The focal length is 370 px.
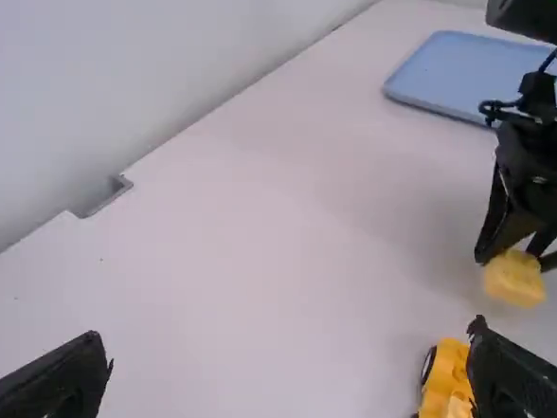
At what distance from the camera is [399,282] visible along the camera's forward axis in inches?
12.34

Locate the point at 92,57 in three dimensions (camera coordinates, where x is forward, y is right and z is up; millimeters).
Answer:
(376, -187, 153)

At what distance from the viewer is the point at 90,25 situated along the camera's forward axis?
0.36 metres

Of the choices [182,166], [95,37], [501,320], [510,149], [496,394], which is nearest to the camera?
[496,394]

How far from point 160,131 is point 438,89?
0.39 metres

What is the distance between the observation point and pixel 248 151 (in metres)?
0.45

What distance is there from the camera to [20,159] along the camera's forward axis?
0.36 meters

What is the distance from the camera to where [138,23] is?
1.318 ft

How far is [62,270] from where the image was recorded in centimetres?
33.6

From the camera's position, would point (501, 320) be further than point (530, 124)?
Yes

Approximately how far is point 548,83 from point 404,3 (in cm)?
66.3

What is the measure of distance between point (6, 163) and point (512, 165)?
1.368 feet

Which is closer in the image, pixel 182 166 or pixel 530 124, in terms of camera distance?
pixel 530 124

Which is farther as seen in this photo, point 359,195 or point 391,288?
point 359,195

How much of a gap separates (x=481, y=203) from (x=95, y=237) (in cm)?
39.1

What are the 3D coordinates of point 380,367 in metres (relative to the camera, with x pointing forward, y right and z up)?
(0.264, 0.074, -0.115)

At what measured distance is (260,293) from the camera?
1.024 feet

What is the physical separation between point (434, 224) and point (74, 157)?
382 mm

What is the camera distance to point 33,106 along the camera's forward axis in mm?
349

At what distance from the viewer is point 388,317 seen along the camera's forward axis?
0.29 meters

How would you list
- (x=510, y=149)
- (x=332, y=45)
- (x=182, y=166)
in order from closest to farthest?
(x=510, y=149) → (x=182, y=166) → (x=332, y=45)

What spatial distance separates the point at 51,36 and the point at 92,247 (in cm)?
19.6

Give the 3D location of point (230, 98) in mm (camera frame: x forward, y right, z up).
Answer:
(567, -72, 168)
